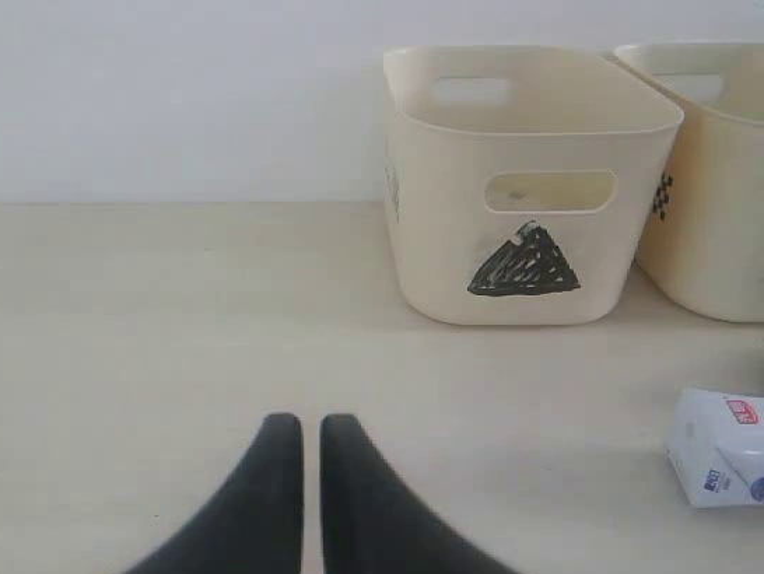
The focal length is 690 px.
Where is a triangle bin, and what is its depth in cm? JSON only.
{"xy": [526, 184], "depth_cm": 46.9}
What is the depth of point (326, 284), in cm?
51.6
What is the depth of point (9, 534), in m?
0.322
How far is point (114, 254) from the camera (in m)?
0.566
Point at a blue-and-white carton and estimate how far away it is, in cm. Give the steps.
Position in the image: (718, 448)
Opposite edges: (715, 392), (715, 507)
Apparent size = 507 - 392 = 115 px
True size: about 5.5 cm
Distance from the camera = focal length * true size / apparent size = 690 * 5.5 / 115 = 33.0 cm
